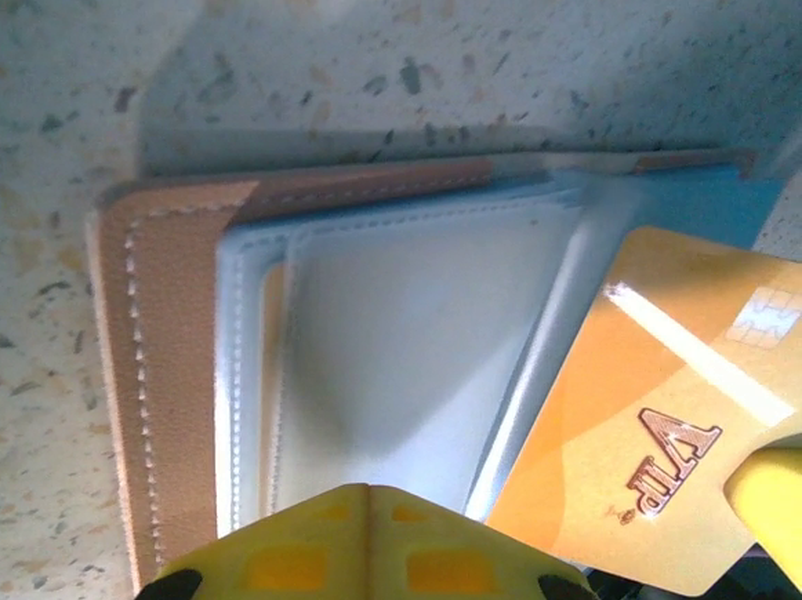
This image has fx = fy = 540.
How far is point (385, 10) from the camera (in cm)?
6.5
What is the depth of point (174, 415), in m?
0.069
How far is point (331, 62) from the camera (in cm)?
6.4
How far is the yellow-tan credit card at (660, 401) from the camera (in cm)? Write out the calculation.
Real size ≈ 4.2 cm
Edges: (566, 359), (763, 448)
Size in the image = sqrt((763 - 566)^2 + (448 - 359)^2) = 216 px
Distance from the camera = focal length * real size / size in the image = 540 * 4.2 / 216 = 10.5 cm
